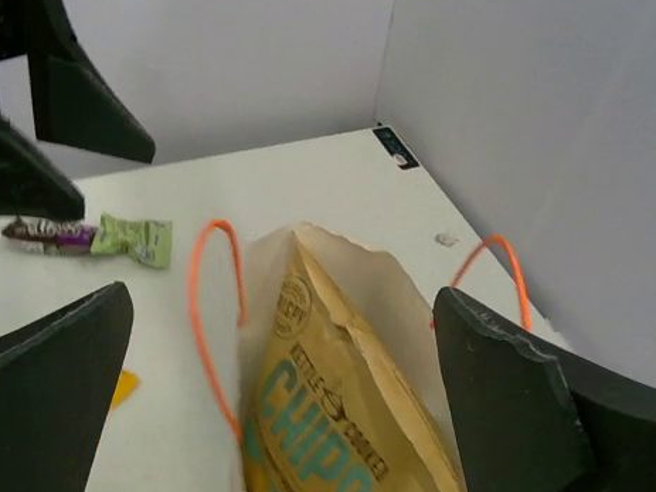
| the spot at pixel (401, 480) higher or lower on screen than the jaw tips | lower |
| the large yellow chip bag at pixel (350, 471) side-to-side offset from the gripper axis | 3 centimeters to the right |
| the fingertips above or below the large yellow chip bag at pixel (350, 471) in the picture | above |
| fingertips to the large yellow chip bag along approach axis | 2 centimeters |
